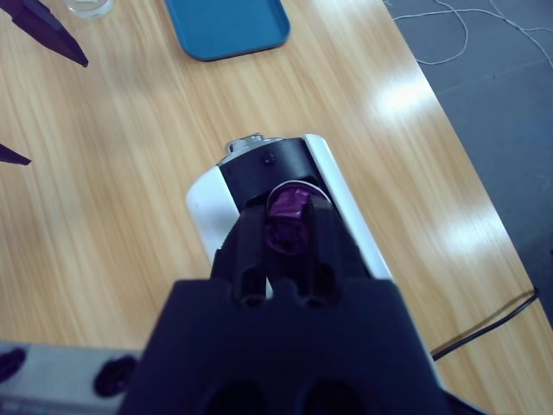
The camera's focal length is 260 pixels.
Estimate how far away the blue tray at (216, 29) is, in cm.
38.5
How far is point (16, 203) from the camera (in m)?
0.304
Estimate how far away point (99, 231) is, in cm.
31.4
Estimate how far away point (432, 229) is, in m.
0.383
